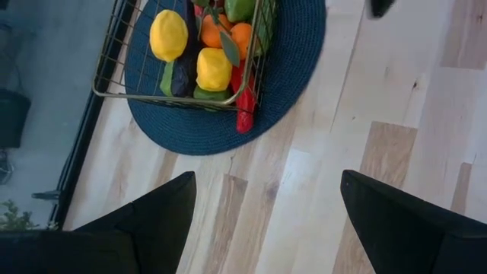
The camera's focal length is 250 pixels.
Query: Which would the camera see as farther away: the red pepper @ (246, 100) or the basket?
Result: the basket
